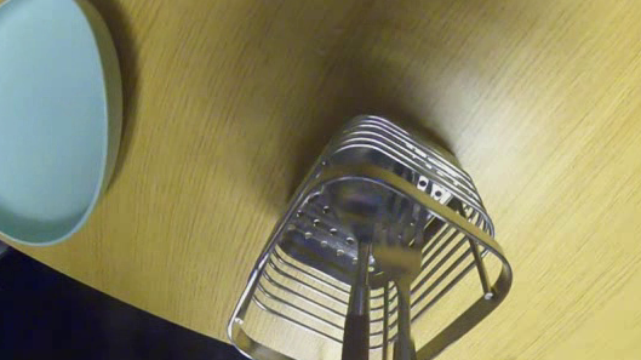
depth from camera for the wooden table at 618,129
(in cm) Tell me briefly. The wooden table at 618,129 appears at a camera distance of 17.1 cm.
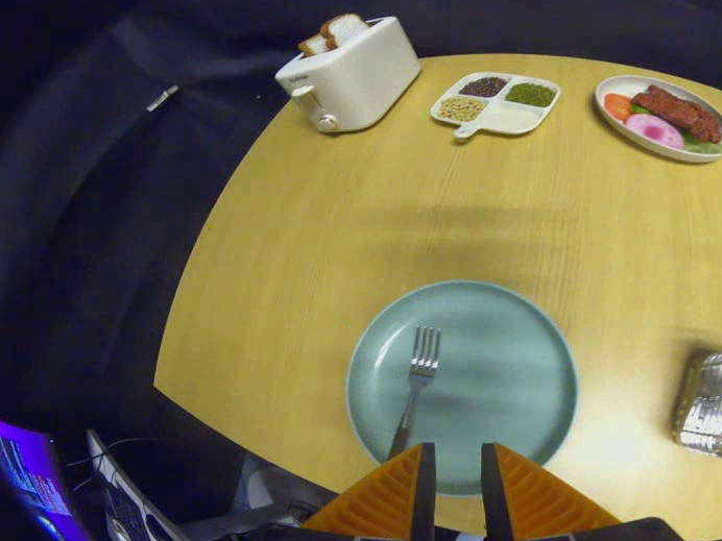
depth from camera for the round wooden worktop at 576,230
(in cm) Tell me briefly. The round wooden worktop at 576,230 appears at a camera distance of 28.6 cm.
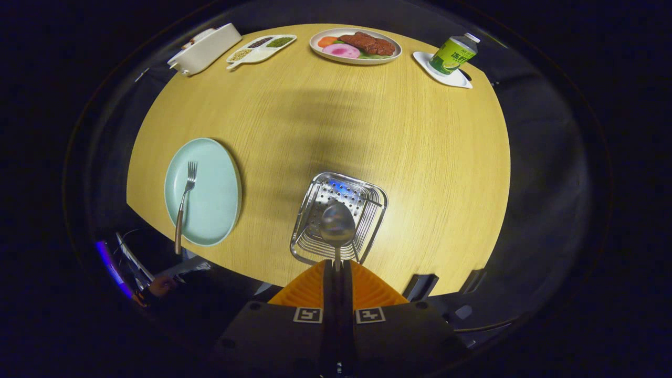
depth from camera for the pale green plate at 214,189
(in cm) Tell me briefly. The pale green plate at 214,189 appears at a camera distance of 24.6 cm.
